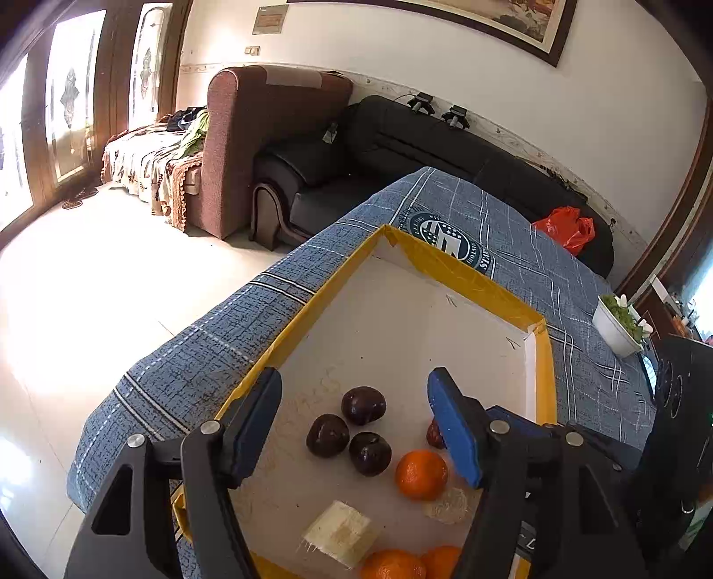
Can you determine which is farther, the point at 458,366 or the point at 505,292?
the point at 505,292

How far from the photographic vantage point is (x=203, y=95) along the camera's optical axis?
1765mm

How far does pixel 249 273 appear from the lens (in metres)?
1.251

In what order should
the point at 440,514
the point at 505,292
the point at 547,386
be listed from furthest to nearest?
the point at 505,292 > the point at 547,386 > the point at 440,514

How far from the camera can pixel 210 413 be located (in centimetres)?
14.4

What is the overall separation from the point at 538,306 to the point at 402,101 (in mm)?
1573

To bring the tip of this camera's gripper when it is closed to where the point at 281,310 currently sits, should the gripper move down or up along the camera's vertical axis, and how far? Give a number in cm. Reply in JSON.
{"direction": "up", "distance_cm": 2.6}

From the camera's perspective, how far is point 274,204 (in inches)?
47.72

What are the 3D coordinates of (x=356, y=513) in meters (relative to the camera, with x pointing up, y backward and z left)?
(-0.107, -0.107, -0.001)

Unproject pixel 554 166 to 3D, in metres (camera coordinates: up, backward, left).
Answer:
(0.816, -1.202, -1.215)

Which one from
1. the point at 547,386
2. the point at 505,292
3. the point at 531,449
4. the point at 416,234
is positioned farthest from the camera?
the point at 416,234

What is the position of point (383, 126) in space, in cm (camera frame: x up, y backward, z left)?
(96.0, -129.7, -15.2)

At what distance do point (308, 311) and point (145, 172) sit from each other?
5.857ft

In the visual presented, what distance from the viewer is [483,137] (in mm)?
1315

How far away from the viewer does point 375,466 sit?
0.136 m

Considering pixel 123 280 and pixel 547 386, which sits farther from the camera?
pixel 123 280

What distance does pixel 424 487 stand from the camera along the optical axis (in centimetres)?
13.2

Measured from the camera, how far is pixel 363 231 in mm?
340

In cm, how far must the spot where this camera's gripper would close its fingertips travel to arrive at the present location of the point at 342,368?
7.4

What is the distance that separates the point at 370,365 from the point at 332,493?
0.103 m

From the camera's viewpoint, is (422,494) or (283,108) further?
(283,108)

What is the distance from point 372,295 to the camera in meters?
0.262

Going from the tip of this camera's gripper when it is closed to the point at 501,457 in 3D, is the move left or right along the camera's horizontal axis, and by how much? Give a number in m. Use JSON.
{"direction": "right", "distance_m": 0.039}

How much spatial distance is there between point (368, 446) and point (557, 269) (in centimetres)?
58.3

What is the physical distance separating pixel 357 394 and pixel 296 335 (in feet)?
0.189

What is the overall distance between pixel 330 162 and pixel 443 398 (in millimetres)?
1360

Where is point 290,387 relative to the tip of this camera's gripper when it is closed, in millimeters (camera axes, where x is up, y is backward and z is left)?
(-25, -47, 44)
